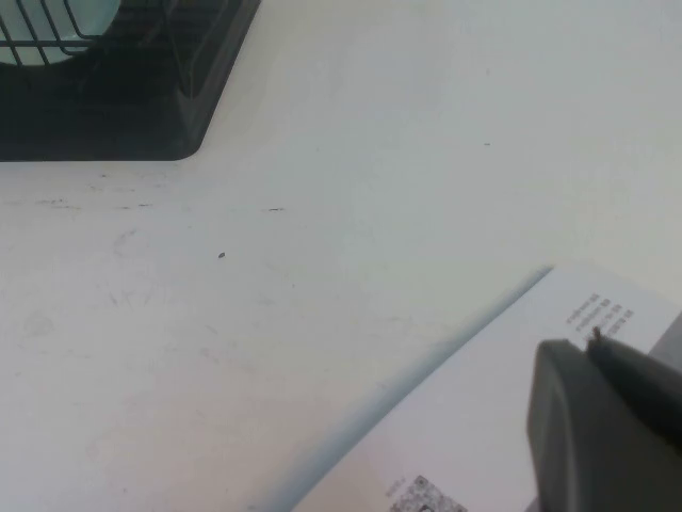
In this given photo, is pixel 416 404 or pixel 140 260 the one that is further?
pixel 140 260

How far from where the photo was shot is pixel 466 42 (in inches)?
20.75

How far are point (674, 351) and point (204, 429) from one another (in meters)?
0.197

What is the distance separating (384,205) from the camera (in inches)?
14.41

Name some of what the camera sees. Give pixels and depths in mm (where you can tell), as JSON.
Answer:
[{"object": "plate", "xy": [64, 14]}, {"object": "white printed sheet", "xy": [480, 405], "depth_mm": 255}, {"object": "QR code", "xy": [427, 495], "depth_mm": 227}]

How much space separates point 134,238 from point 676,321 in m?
0.272

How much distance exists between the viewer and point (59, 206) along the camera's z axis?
0.385 meters

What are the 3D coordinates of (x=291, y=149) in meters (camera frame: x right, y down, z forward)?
(-0.027, -0.074, 0.417)

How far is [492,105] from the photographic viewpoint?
17.51 inches

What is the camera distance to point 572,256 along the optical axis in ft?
1.059

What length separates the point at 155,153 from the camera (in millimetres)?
414

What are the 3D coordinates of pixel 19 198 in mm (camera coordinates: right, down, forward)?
(-189, -39, 394)

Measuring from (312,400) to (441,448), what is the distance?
0.056m

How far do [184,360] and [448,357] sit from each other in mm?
116

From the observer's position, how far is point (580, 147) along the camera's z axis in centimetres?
39.7

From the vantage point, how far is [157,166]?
412 millimetres

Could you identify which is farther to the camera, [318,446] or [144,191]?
[144,191]

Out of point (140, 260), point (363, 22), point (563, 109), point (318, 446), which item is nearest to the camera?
point (318, 446)
